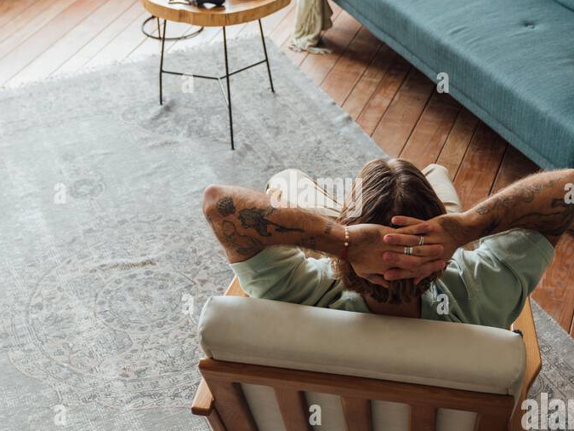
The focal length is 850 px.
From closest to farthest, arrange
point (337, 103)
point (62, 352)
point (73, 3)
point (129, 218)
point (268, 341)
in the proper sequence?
point (268, 341)
point (62, 352)
point (129, 218)
point (337, 103)
point (73, 3)

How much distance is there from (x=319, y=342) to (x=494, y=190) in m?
1.69

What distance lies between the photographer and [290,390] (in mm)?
1478

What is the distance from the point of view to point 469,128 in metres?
3.27

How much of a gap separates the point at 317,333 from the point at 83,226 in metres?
1.63

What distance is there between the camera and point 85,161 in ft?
10.3

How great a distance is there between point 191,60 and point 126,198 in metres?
0.95

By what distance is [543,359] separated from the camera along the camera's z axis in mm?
2329

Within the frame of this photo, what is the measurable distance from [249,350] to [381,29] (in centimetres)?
228

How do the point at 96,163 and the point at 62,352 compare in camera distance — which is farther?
the point at 96,163

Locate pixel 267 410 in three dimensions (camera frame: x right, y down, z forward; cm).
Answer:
(-4, 37, 163)

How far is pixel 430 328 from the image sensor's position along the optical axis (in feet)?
4.61

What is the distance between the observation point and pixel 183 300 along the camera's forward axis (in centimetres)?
256

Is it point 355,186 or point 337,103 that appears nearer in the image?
point 355,186

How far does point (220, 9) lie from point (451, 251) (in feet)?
5.58

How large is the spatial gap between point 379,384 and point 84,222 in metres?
1.70

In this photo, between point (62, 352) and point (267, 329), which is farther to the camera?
point (62, 352)

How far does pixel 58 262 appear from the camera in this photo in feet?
8.90

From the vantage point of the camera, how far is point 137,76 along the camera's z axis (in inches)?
142

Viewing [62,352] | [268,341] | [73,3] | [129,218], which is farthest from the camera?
[73,3]

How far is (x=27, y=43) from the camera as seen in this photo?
3.93 meters

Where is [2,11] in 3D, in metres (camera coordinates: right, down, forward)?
(-1.38, -0.99, 4.20)

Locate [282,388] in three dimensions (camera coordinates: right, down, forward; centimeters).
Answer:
(-1, 30, 147)
